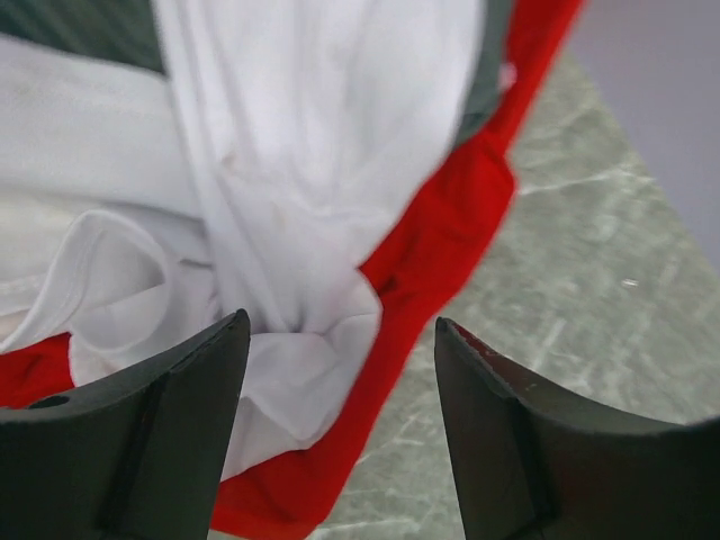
Query: How far is point 74,60 from where the picture was taken? No need to be exact.
Result: 14 cm
Query: Assess if point 222,186 is at a larger distance from the camera than point 320,66. Yes or no?
Result: no
Query: Compare the depth of point 136,357 and point 366,385; which is closer to the camera?
Result: point 136,357
Query: Compute the depth difference, point 694,356 minus point 205,69. No need to be exact.
Result: 31 cm
Query: Find the distance between point 366,385 and point 694,356. No need to be exact.
Result: 42 cm
